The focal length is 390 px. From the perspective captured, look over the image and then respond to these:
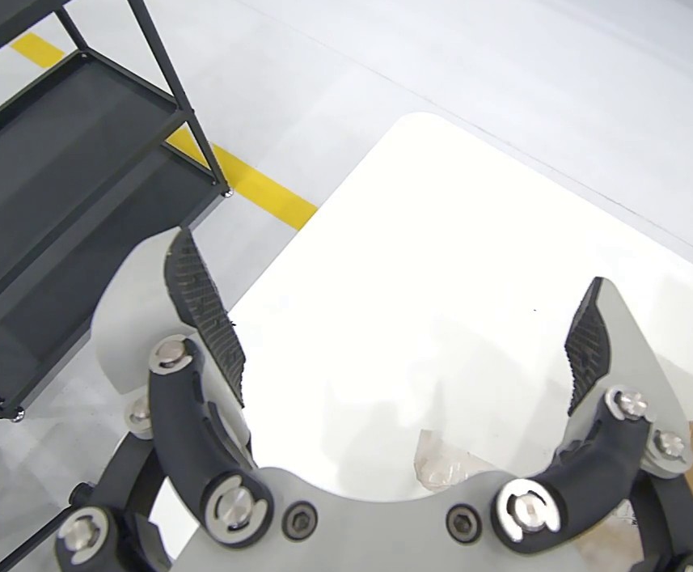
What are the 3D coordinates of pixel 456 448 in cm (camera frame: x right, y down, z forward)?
(11.2, 16.5, 39.8)

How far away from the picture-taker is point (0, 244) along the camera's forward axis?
2.502 ft

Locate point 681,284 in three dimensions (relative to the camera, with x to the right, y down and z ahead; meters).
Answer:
(0.437, 0.000, 0.462)

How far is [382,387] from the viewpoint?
0.415 metres

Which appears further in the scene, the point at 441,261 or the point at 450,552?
the point at 441,261

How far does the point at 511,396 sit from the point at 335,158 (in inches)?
38.76

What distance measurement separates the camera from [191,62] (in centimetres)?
134.7

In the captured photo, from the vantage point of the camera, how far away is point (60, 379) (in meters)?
1.007

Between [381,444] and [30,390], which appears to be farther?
[30,390]

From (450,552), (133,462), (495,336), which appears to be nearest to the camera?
(450,552)

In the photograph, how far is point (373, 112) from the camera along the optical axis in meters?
1.283

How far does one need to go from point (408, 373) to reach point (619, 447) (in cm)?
35.7

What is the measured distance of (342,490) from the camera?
1.253 ft

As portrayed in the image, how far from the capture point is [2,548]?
0.882 m

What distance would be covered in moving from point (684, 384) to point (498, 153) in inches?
14.49

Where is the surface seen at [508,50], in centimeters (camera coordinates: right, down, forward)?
(64.4, -93.8, 140.8)

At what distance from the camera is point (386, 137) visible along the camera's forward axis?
1.706 ft

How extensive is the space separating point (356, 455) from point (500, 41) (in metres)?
1.663

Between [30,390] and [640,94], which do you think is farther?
[640,94]

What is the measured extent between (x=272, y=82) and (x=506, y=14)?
1051mm

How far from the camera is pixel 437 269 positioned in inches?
18.20

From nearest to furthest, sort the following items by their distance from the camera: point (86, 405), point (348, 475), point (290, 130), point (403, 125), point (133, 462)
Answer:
1. point (133, 462)
2. point (348, 475)
3. point (403, 125)
4. point (86, 405)
5. point (290, 130)

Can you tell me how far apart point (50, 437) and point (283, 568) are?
3.884 ft
